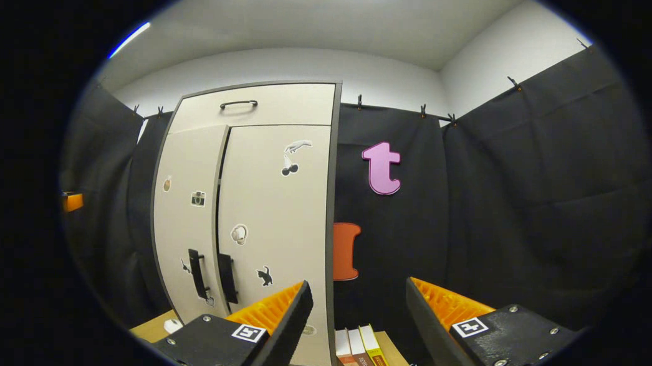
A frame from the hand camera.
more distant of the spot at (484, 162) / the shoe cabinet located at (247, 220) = spot at (484, 162)
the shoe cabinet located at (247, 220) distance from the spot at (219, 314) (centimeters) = 31
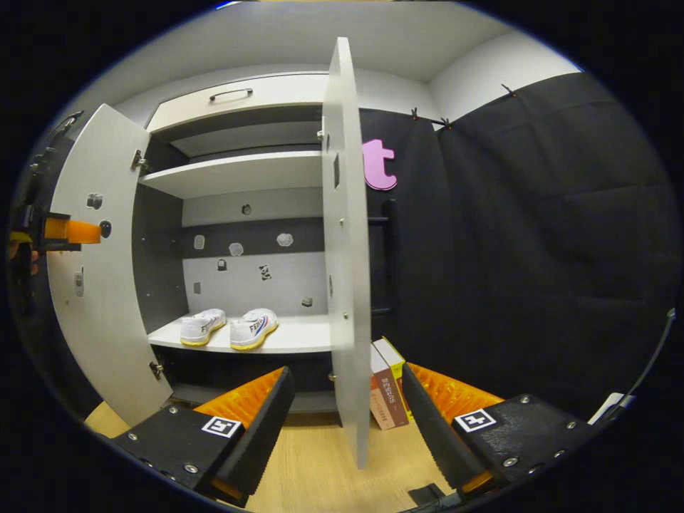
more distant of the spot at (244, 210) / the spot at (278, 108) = spot at (244, 210)
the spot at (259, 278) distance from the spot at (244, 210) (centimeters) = 24
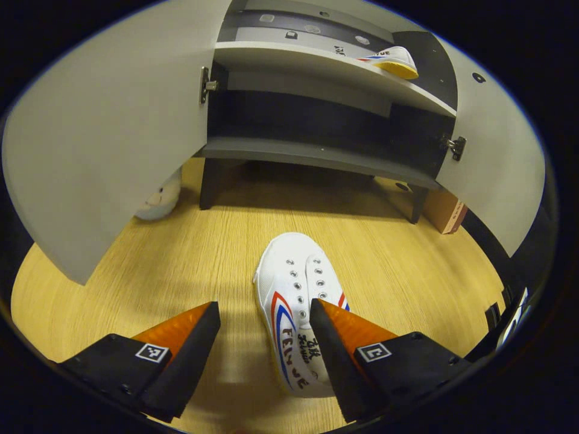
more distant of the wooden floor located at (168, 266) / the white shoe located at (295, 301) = wooden floor
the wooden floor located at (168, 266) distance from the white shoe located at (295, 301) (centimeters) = 19
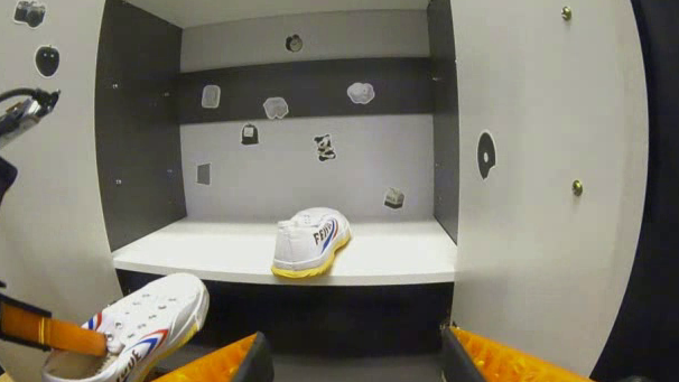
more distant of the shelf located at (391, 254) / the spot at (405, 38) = spot at (405, 38)
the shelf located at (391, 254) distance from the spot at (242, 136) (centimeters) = 38
